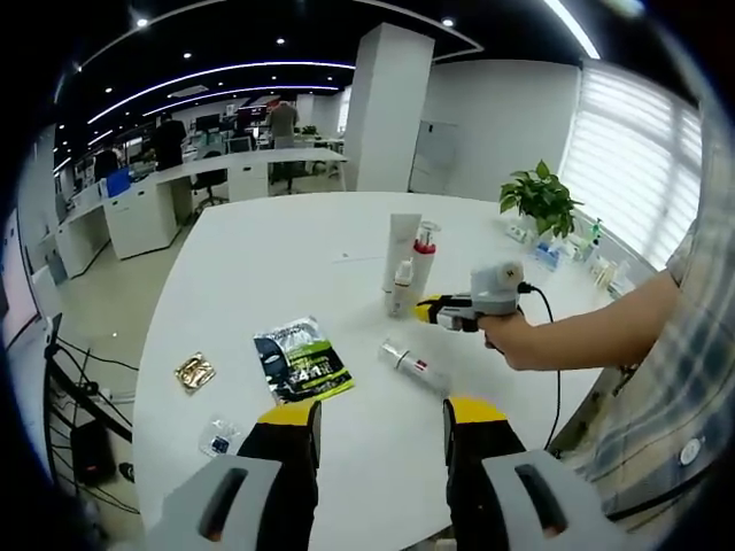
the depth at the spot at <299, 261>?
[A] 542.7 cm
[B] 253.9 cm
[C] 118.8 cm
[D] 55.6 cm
[D]
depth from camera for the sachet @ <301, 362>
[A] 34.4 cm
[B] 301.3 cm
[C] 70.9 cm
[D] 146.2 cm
[A]
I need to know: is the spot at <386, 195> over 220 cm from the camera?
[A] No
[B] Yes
[A]
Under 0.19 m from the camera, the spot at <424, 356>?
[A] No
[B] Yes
[A]
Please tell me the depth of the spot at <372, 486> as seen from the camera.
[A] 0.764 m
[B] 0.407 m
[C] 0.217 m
[C]
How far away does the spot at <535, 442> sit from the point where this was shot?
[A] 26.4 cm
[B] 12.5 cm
[A]
